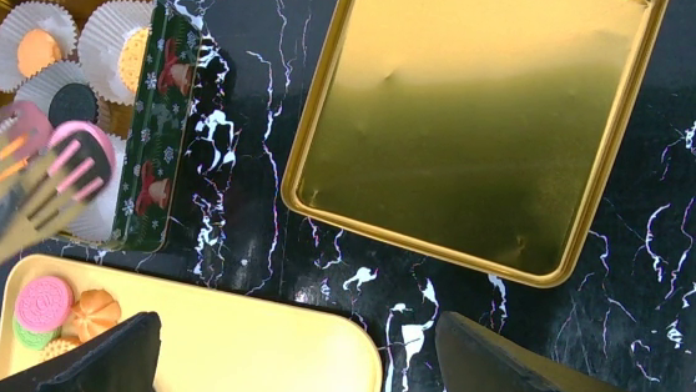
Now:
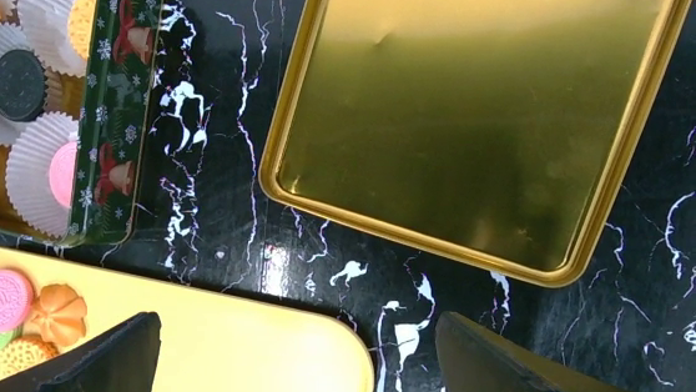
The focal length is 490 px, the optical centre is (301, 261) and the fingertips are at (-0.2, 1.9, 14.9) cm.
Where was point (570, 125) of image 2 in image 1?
[557, 145]
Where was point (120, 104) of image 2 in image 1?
[159, 130]
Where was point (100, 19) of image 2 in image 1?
[149, 55]
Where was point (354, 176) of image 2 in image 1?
[366, 191]
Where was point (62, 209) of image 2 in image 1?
[105, 220]
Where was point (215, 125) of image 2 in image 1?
[243, 147]
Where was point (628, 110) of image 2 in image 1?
[607, 131]
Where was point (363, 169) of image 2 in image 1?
[374, 184]
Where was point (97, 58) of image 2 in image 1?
[145, 87]
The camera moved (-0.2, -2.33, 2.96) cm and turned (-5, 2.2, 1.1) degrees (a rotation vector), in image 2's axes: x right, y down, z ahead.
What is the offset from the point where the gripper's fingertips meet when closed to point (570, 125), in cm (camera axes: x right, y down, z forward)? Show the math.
Same point in image 1: (557, 145)
Lens distortion: small
With the camera's turn undone = (557, 145) rotated by (5, -2.2, -1.1) degrees = (537, 97)
Shift in x = 537 - 570 = -33 px
Pixels from centre = 537 - 301 = 236 px
Depth = (focal length × move right - pixels from centre × move ahead) / shift = (490 × (-0.2) - 236 × 2.96) / (-33) = (-98 - 698.56) / (-33) = -796.56 / (-33) = 24.1 cm
Right of the camera = (x - centre x) × depth / focal length = (570 - 301) × 24.1 / 490 = 13.2 cm
Down from the camera = (y - centre y) × depth / focal length = (125 - 261) × 24.1 / 490 = -6.7 cm
From the fingertips = (right, down, depth) - fingertips = (13.2, -6.7, 24.1) - (-0.2, 1.9, 14.9) = (13.4, -8.6, 9.2) cm
Between the fingers? no
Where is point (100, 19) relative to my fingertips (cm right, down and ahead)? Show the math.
Same point in image 1: (149, 55)
Lens distortion: small
With the camera's turn undone = (149, 55) rotated by (5, -2.2, -1.1) degrees = (117, 3)
Shift in x = 117 - 100 = 17 px
Pixels from centre = 117 - 301 = -184 px
Depth = (focal length × move right - pixels from centre × move ahead) / shift = (490 × (-0.2) - (-184) × 2.96) / 17 = (-98 - (-544.64)) / 17 = 446.64 / 17 = 26.3 cm
Right of the camera ≈ -11.0 cm
Down from the camera ≈ -13.1 cm
From the fingertips = (right, down, depth) - fingertips = (-11.0, -13.1, 26.3) - (-0.2, 1.9, 14.9) = (-10.8, -15.0, 11.4) cm
Between the fingers? no
